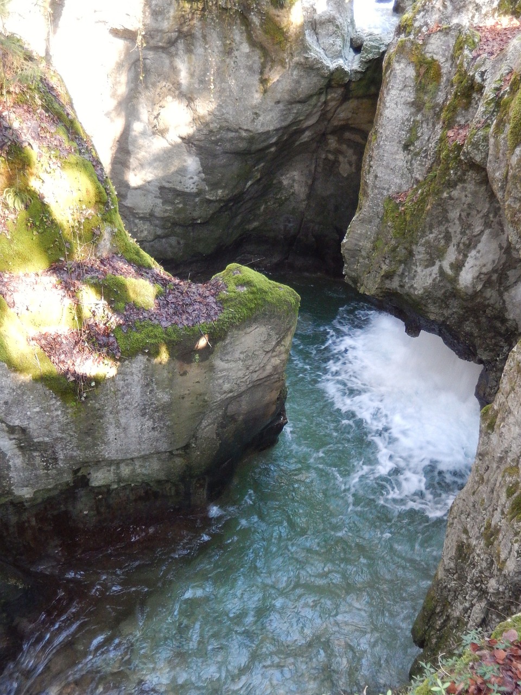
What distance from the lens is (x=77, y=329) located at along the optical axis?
6.06 meters

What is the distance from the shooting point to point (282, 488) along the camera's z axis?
873 centimetres

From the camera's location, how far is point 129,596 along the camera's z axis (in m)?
6.87

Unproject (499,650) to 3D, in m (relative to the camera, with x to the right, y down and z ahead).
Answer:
(1.55, 1.97, 3.31)

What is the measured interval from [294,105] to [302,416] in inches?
272

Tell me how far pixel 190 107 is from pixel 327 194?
15.7 feet

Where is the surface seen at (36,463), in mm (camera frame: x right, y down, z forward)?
(-2728, 1412, 6191)

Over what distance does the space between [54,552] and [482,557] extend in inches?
213

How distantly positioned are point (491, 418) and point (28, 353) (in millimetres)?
5083

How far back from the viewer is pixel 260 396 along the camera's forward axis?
786cm

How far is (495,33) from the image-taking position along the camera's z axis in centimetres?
805

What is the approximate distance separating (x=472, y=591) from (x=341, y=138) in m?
11.2

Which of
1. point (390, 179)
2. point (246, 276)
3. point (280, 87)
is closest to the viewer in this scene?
point (246, 276)

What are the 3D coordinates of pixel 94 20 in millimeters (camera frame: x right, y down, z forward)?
(-3231, -6341, 9867)

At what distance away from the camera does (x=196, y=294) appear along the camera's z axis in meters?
7.11

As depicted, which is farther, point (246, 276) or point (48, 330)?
point (246, 276)

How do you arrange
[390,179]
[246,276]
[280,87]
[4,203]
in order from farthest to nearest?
[280,87], [390,179], [246,276], [4,203]

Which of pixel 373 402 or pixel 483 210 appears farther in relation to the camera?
pixel 373 402

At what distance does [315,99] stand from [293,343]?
18.8ft

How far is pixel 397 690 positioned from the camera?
560 centimetres

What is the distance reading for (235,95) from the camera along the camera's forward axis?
36.2 feet

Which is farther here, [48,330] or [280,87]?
[280,87]

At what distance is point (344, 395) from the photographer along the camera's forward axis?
11.2 metres
